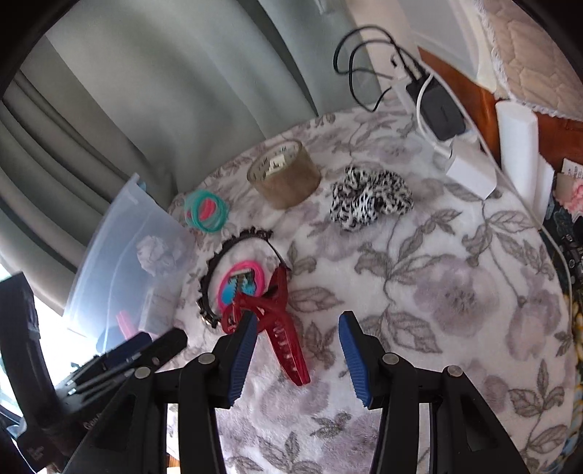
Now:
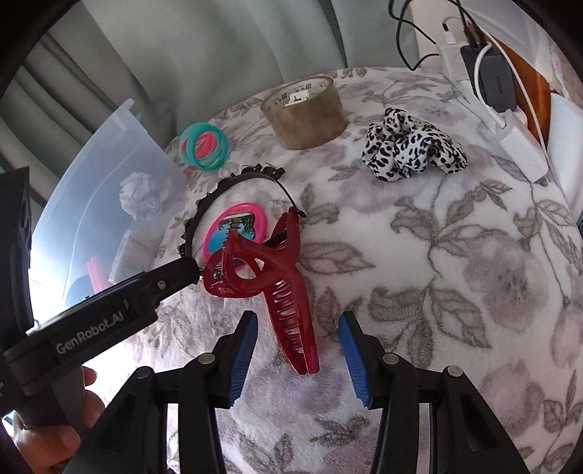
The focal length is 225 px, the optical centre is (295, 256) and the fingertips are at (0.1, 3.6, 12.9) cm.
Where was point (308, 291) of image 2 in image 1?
[297, 326]
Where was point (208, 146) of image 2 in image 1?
[209, 211]
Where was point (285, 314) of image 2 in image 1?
[282, 344]
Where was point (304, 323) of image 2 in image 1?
[297, 349]
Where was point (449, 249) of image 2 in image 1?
[401, 280]
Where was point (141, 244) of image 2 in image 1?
[164, 298]
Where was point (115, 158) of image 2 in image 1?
[132, 227]
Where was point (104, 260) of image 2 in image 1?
[131, 312]
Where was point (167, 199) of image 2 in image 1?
[180, 258]
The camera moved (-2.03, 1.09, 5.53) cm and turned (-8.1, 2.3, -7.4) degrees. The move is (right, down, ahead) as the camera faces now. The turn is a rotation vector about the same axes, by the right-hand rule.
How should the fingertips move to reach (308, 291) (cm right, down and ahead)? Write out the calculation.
Same point in image 1: (297, 326)
Lens distortion: small
Corrected for the turn = (297, 326) rotated by (8.1, -2.3, 7.4) degrees = (281, 292)
Parallax in x = 281 − 308 = -27 px
Pixels from centre = 281 − 295 = -14 px
Depth = (focal length × move right − pixels from centre × move ahead) ÷ parallax = (225 × (-2.03) − (-14) × 5.53) ÷ (-27) = (-456.75 − (-77.42)) ÷ (-27) = -379.33 ÷ (-27) = 14.0 cm
Right of the camera = (x − centre x) × depth ÷ focal length = (308 − 295) × 14.0 ÷ 225 = 0.8 cm
Down from the camera = (y − centre y) × depth ÷ focal length = (291 − 256) × 14.0 ÷ 225 = 2.2 cm
Offset = (right, down, depth) − fingertips = (0.8, 2.2, 14.0) − (0.1, 3.6, 12.9) = (0.7, -1.4, 1.1) cm
Between the fingers? maybe
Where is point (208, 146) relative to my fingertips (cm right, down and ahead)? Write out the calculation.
Same point in image 1: (209, 211)
Lens distortion: too large to triangulate
Depth ≈ 26.2 cm
Right of the camera ≈ -11.7 cm
Down from the camera ≈ -14.9 cm
Offset = (right, down, depth) − fingertips = (-11.7, -14.9, 26.2) − (0.1, 3.6, 12.9) = (-11.8, -18.5, 13.3) cm
Between the fingers? no
